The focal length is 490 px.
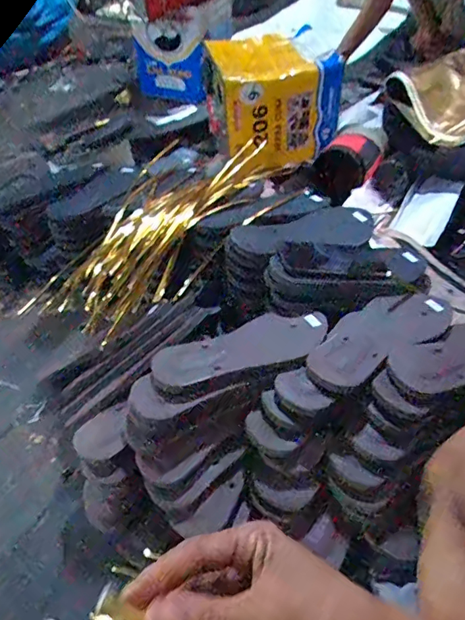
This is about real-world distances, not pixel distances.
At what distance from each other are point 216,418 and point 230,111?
738 millimetres

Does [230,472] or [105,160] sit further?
[105,160]

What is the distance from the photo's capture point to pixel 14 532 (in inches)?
23.52

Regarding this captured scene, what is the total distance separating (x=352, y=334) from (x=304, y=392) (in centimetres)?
10.1

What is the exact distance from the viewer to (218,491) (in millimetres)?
548

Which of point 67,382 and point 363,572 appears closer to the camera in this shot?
point 363,572

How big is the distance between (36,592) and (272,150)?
3.108 ft

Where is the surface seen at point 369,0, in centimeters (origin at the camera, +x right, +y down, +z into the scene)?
(52.0, -117.1, 185.4)

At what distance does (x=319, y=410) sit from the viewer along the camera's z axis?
552mm

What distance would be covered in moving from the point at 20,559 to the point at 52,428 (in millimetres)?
169

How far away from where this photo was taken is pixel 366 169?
0.98 m

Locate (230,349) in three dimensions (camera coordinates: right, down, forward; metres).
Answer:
(-0.003, 0.048, 0.600)

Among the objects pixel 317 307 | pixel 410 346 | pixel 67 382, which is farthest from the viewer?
pixel 67 382

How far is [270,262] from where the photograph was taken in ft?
2.23

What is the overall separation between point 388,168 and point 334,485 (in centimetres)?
67.7

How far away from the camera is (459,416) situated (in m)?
0.53

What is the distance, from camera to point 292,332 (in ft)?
2.06

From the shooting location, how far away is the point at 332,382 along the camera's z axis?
0.56 metres

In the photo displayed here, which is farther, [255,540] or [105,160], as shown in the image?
[105,160]

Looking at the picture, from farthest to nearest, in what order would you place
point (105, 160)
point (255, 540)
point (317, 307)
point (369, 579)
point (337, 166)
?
point (105, 160), point (337, 166), point (317, 307), point (369, 579), point (255, 540)

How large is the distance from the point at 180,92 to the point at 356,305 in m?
1.17

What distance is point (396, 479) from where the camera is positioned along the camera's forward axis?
52.8 cm

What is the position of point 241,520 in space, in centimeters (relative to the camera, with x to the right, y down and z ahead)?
(1.0, 23.2, 53.8)
